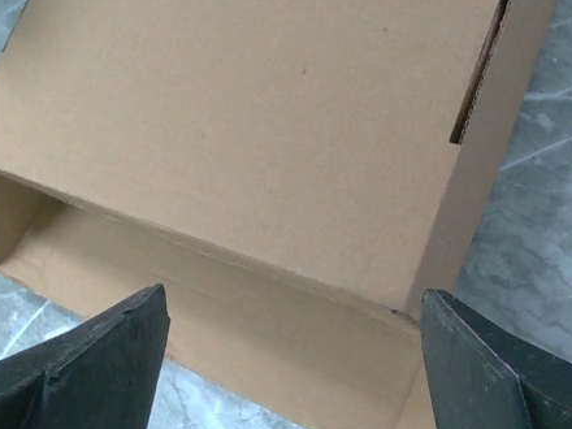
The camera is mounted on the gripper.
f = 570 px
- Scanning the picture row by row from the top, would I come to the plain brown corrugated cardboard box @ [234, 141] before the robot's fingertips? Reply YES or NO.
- YES.
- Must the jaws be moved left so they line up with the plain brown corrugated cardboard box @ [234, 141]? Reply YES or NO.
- YES
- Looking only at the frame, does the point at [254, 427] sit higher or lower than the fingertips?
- In the frame, the point at [254, 427] appears lower than the fingertips.
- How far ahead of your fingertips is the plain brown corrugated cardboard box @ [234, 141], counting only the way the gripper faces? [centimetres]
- Ignoring sideways offset, the plain brown corrugated cardboard box @ [234, 141] is ahead of the fingertips along the approach axis by 9.4 centimetres.
